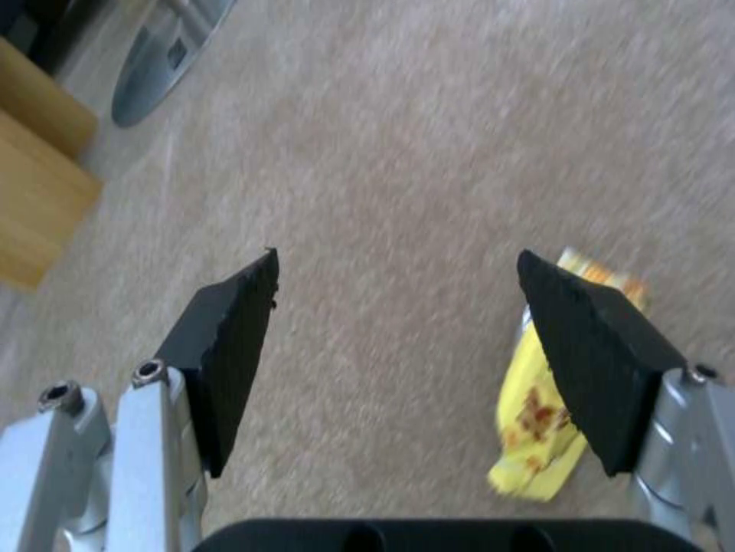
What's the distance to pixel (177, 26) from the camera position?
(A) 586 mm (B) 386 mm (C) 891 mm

C

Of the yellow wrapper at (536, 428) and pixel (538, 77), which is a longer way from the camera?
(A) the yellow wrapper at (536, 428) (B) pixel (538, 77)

B

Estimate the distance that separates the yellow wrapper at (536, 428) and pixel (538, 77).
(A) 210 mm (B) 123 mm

A

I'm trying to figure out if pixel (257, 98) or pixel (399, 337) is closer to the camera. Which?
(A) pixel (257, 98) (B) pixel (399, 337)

B

